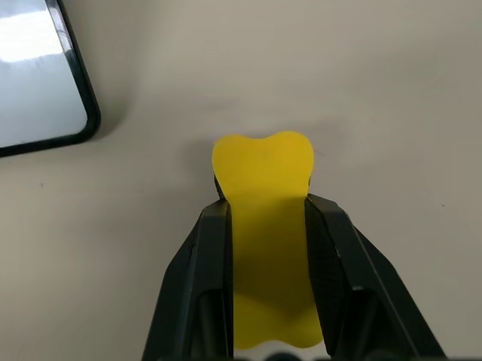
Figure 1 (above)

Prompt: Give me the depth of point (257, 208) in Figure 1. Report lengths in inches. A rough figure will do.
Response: The camera is 4 in from point (257, 208) in Figure 1.

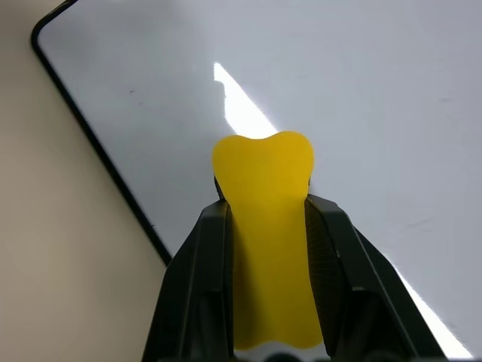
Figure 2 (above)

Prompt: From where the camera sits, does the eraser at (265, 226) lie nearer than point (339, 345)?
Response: No

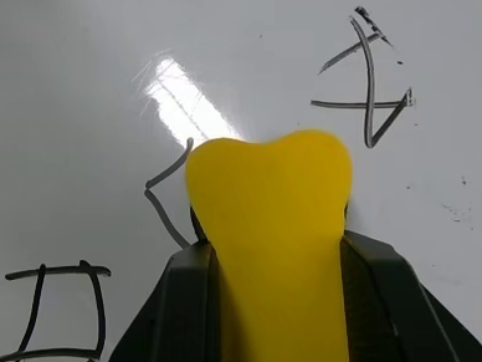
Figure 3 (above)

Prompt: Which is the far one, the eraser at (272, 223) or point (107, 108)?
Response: Point (107, 108).

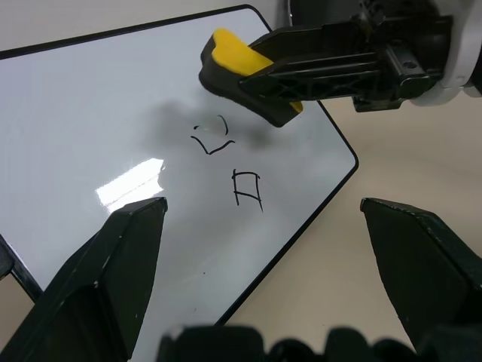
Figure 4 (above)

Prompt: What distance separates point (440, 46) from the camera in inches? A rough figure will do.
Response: That's 6 in.

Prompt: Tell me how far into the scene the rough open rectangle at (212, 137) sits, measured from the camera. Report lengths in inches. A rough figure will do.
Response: Its depth is about 9 in.

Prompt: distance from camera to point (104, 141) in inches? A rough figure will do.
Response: About 7 in.

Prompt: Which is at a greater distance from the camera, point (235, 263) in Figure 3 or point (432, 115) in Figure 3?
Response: I think point (432, 115) in Figure 3.

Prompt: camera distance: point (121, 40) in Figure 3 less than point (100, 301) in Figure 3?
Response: No

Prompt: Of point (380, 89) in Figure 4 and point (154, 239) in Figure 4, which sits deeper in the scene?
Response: Probably point (380, 89) in Figure 4.

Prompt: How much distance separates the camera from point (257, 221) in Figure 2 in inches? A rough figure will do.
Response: Looks like 4 in.

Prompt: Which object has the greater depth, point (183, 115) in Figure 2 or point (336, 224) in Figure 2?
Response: Point (183, 115) in Figure 2 is the more distant one.

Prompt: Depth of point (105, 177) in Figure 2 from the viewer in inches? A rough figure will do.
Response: Point (105, 177) in Figure 2 sits about 6 in away.

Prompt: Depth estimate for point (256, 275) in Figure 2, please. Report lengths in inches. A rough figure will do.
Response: I'd estimate 3 in.

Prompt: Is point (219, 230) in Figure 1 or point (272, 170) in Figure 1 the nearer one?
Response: The nearer one is point (219, 230) in Figure 1.

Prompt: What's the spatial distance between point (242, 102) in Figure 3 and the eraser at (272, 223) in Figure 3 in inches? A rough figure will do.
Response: 2 in

